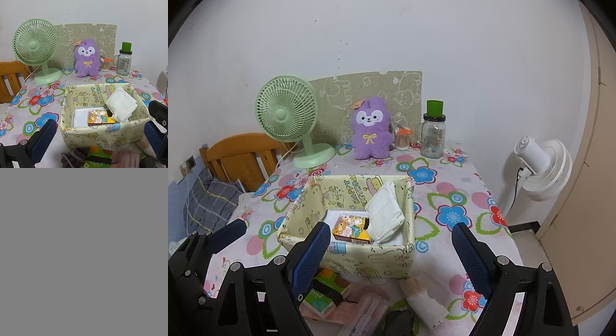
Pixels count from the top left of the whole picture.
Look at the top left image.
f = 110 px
Find the depth of the green desk fan at (35, 45). Measure in cm. Number only. 38.1
What's the camera's distance to the flowery tablecloth at (37, 107), in cm? Number only. 37.0
is the spot at pixel (136, 144) closer than 50 cm to the camera
Answer yes or no. Yes.
Check if the spot at pixel (86, 110) is closer to camera than the spot at pixel (108, 35). Answer yes or no. Yes.
20 cm: is the spot at pixel (108, 1) farther than that from the camera? Answer yes or no. Yes.
Does the spot at pixel (125, 113) appear closer to the camera than the spot at pixel (139, 9) in this picture? Answer yes or no. Yes.
Could you estimate how far the spot at pixel (58, 79) is from the camera, in cm? Number only. 55.4
